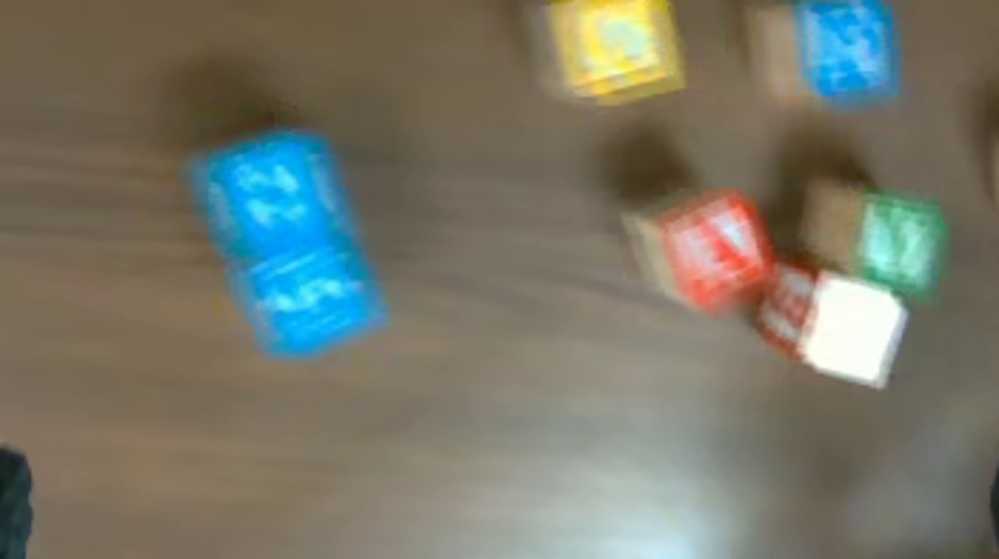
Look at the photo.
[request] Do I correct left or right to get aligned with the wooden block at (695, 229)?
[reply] Right.
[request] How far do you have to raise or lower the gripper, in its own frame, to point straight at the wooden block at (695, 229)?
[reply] Down: 8.0 cm.
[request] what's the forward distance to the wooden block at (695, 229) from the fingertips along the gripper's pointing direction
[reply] 18.7 cm.
